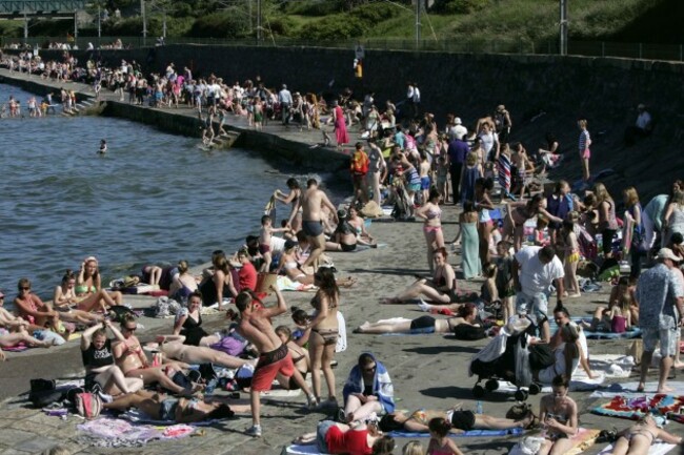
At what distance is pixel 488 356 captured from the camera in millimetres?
11828

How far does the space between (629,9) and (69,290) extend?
2792cm

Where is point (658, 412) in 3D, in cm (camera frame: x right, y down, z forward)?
(269, 158, 1070)

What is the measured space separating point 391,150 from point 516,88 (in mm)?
10596

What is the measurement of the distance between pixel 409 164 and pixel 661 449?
13306 mm

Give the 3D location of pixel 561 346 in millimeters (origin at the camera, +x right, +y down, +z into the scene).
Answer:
(2046, 1109, 11719)

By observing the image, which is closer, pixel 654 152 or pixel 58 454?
pixel 58 454

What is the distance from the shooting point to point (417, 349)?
13680 millimetres

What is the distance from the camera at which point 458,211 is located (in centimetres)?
2245

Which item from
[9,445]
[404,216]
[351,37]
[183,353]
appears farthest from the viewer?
[351,37]

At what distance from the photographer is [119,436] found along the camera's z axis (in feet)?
37.0

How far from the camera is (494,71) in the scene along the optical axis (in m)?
35.9

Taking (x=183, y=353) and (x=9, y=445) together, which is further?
(x=183, y=353)

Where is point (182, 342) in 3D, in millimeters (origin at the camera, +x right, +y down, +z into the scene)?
(-1739, 1251, 13711)

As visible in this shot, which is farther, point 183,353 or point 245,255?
point 245,255

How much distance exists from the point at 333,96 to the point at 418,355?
1345 inches

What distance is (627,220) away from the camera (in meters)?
16.2

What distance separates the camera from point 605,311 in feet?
45.3

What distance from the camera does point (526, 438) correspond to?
395 inches

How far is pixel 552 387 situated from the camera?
10.4 metres

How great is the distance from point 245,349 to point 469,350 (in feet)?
7.88

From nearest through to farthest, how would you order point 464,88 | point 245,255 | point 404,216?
point 245,255 → point 404,216 → point 464,88

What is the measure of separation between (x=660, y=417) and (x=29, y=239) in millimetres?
20855
